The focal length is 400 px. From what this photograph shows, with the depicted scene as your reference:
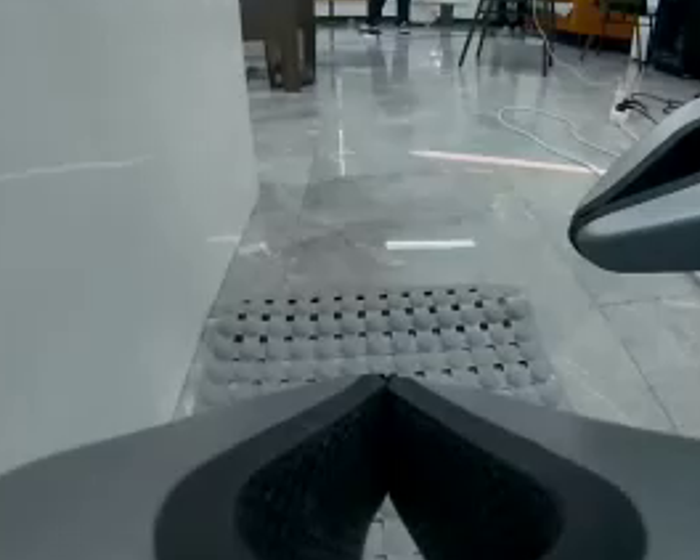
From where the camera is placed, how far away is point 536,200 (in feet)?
2.263

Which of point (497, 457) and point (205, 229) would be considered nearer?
point (497, 457)

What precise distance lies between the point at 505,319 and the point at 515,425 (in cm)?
40.3

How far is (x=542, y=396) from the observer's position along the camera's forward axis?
0.378 metres

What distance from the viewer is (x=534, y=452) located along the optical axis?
75 millimetres

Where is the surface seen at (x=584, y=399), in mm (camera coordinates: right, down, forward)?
(231, 130, 372)

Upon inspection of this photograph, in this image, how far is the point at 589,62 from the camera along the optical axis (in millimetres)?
2188

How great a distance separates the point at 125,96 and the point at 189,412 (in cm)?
29.6

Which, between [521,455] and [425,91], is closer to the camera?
[521,455]

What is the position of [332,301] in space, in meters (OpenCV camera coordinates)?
(-0.021, 0.027, 0.505)

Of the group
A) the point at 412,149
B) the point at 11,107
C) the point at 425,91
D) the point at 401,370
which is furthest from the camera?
the point at 425,91

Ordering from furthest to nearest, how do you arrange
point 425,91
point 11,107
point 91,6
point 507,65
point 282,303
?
point 507,65 → point 425,91 → point 282,303 → point 91,6 → point 11,107

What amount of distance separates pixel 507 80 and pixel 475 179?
3.816ft

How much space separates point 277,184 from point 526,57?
7.510 ft

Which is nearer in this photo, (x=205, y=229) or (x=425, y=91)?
(x=205, y=229)

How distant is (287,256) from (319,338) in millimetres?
170

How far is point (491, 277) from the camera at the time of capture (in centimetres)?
53.2

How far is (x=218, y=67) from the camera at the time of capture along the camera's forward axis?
480mm

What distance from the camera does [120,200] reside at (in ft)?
0.951

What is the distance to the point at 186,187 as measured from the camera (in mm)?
418

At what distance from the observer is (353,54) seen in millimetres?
2202

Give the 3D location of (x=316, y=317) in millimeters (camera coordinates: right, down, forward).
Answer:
(-39, 44, 483)

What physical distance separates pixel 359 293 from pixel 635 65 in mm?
3127
